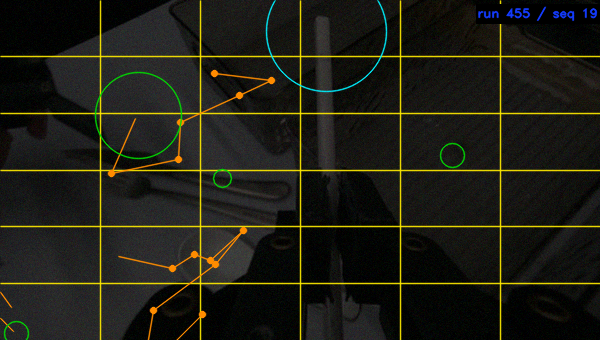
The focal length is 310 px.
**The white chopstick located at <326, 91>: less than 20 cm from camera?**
Yes

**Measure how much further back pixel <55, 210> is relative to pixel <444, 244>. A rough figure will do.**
5 cm

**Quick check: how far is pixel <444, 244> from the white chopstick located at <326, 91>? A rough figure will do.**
17 cm

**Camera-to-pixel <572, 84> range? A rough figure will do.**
28 cm

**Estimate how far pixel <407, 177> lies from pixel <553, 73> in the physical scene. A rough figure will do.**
18 cm

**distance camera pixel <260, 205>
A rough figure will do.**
26 cm

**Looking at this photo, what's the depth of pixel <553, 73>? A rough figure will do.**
29 cm

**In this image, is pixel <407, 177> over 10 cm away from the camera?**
Yes

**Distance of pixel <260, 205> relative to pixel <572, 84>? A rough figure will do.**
30 cm

